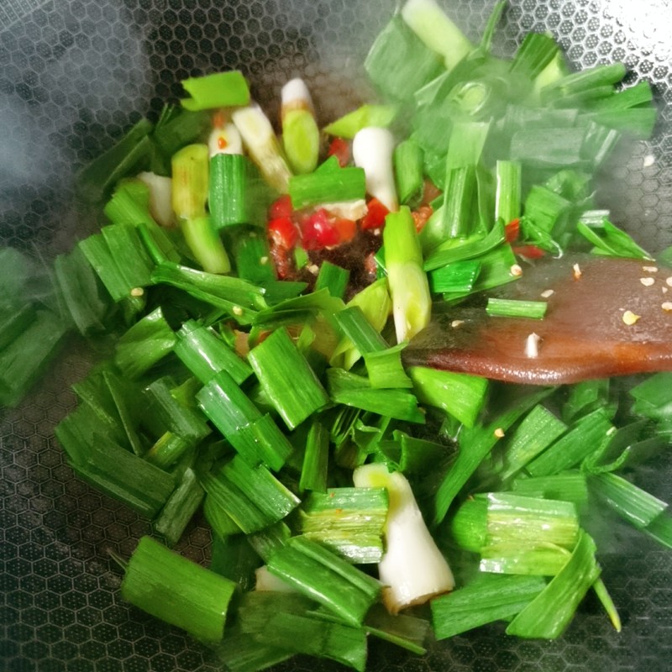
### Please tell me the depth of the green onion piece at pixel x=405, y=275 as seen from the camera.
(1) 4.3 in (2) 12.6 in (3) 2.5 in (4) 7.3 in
(2) 12.6 in

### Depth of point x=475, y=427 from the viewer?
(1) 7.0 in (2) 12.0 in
(2) 12.0 in

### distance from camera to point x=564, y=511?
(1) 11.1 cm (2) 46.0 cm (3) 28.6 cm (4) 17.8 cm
(3) 28.6 cm

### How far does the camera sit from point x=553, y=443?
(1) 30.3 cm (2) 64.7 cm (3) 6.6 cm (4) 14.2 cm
(1) 30.3 cm

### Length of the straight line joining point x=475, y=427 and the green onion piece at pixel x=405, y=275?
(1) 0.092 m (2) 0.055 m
(2) 0.055 m

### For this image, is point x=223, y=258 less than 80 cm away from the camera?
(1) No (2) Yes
(2) Yes

